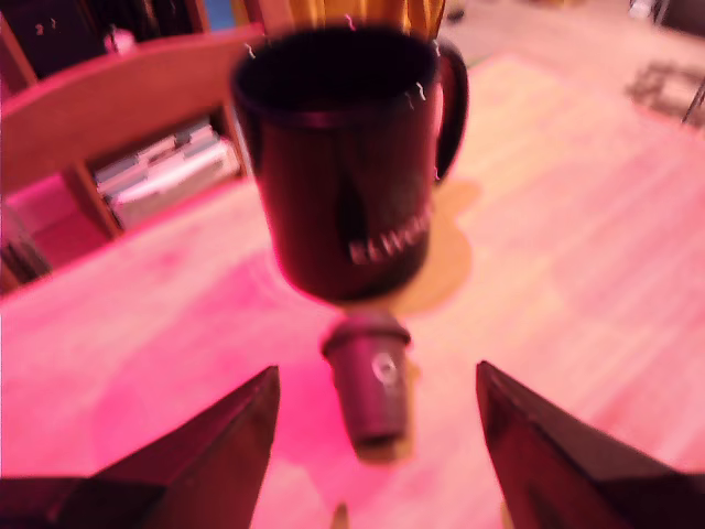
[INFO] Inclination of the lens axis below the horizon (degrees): 47°
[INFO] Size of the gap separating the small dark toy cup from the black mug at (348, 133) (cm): 3.7 centimetres
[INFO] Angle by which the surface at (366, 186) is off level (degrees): 90°
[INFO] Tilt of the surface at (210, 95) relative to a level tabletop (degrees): 81°
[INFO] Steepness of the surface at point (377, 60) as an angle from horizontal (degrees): 77°
